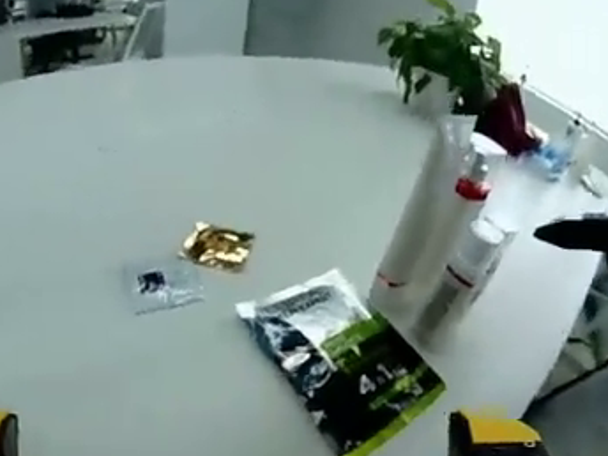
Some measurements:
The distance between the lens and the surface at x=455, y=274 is 278 millimetres.
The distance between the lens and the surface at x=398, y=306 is 344 millimetres.
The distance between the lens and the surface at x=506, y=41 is 1974 millimetres.
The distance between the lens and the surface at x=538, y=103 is 1933 millimetres.
